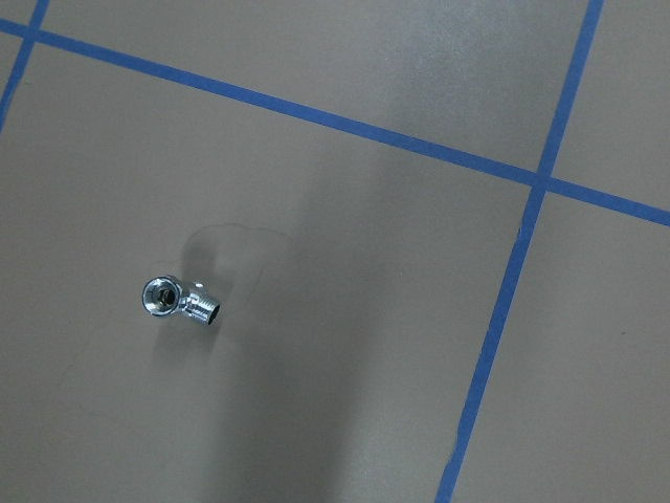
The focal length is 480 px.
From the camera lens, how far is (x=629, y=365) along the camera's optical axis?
0.327 metres

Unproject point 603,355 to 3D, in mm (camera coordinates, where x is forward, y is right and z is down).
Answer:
(329, 183, 72)

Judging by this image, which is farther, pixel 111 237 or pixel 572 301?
pixel 111 237

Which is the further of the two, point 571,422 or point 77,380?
point 77,380

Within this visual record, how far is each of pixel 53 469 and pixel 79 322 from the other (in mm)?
108

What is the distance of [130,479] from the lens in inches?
13.58

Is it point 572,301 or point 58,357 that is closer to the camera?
point 572,301

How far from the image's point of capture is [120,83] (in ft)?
1.197

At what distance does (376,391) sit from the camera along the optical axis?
33.8 centimetres

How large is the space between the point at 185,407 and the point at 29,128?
0.242 metres

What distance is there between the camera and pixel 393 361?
1.109 feet

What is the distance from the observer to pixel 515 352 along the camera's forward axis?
333 mm

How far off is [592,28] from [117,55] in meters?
0.350

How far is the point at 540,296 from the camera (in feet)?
1.096

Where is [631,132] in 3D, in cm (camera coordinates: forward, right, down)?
(33.7, 20.8, -8.2)

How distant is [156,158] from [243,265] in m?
0.104

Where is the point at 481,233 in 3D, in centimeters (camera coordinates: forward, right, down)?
(34.0, 10.3, -1.2)

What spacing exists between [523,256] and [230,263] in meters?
0.208

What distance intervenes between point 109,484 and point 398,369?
0.732 feet

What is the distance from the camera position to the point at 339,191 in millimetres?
348

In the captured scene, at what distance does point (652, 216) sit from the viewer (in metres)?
0.332
